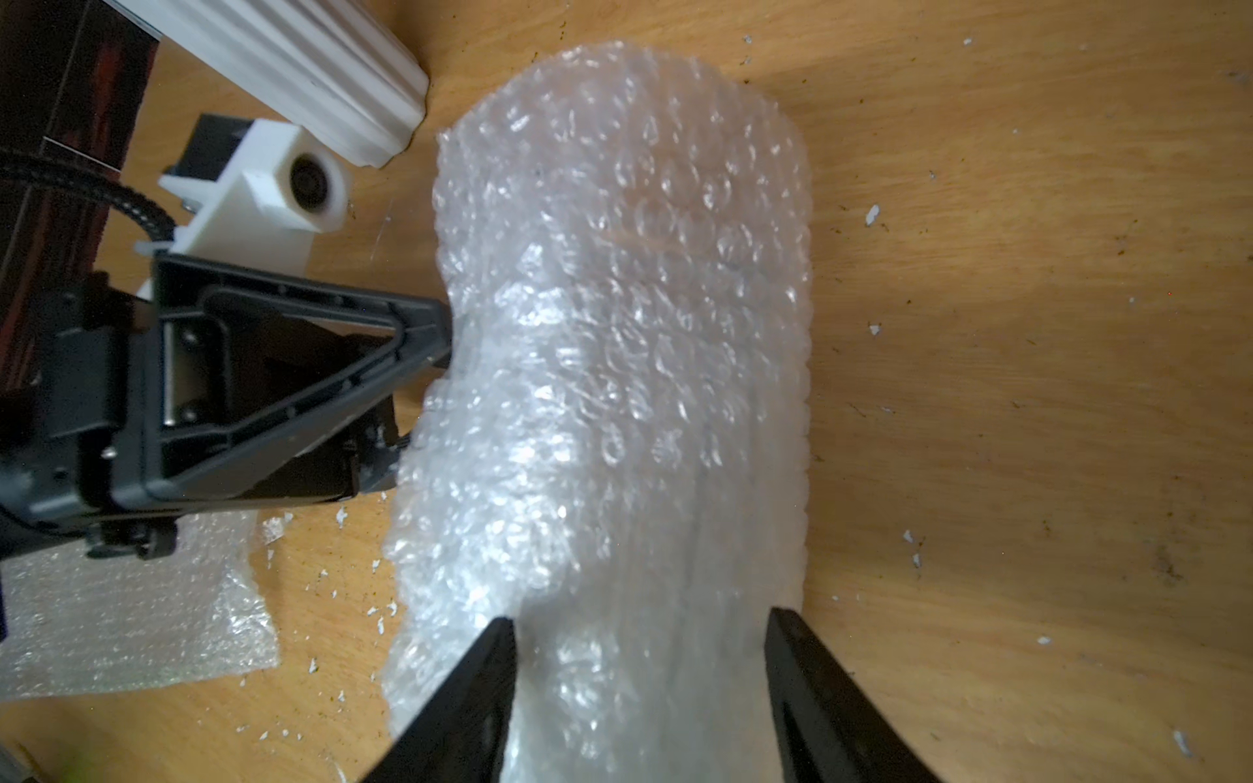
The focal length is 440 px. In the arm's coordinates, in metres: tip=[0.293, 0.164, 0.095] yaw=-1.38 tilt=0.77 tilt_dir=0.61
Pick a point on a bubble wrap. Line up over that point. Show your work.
Bubble wrap: pixel (598, 509)
Where the gripper would land: (715, 574)
Gap right in the image ≈ -0.007 m
Gap up in the image ≈ 0.025 m
Image right, in the arm's axes = (cos(yaw), sin(yaw)) = (cos(-1.38), sin(-1.38)) = (0.190, -0.982)
Image up, in the arm's axes = (-sin(yaw), cos(yaw)) = (0.982, 0.190)
Move = gap right × image right + gap up × image up = -0.007 × (0.190, -0.982) + 0.025 × (0.982, 0.190) = (0.023, 0.012) m
Target = tip + move = (0.293, 0.164) + (0.023, 0.012) = (0.316, 0.176) m
Distance to move = √(0.023² + 0.012²) = 0.026 m
Lined up to begin with (within 0.02 m)? 0.026 ≥ 0.02, so no
